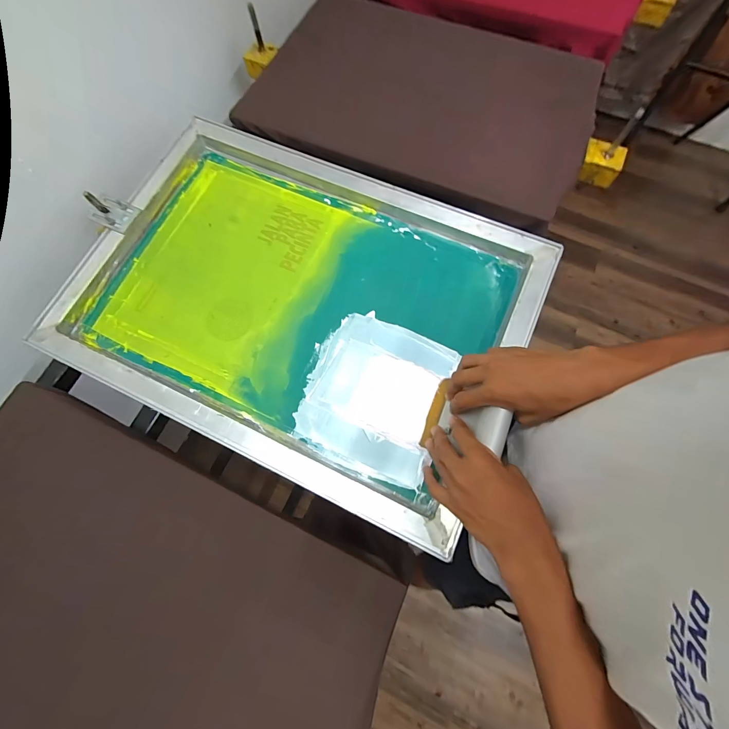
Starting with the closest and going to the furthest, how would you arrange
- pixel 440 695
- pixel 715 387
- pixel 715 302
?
1. pixel 715 387
2. pixel 440 695
3. pixel 715 302

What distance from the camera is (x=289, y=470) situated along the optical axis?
425 millimetres

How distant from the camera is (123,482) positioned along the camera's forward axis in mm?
572

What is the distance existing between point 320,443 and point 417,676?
1125 millimetres

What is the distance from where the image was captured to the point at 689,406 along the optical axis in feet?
0.678

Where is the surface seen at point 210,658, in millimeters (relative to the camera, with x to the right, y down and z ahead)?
(-189, 361, 409)

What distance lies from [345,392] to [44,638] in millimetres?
442

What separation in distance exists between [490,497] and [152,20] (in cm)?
110.3

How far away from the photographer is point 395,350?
1.604 feet

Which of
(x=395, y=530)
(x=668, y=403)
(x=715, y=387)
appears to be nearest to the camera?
(x=715, y=387)

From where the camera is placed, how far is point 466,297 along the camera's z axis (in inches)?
20.11

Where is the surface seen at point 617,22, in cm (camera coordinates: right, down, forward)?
(73.8, -99.9, 97.0)

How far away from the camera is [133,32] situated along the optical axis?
706mm

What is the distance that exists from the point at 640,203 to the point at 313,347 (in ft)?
6.557

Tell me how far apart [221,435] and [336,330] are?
0.216m

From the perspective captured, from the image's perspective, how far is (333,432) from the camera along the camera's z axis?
1.508ft

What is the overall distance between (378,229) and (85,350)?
47.6 centimetres

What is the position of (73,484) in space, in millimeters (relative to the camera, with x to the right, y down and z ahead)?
(-471, 194, 538)

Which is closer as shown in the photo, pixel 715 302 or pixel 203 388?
pixel 203 388

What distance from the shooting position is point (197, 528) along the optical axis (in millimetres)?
562

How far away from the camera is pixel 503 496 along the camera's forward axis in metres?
0.298

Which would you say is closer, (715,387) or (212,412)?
(715,387)

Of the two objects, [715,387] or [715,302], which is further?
[715,302]
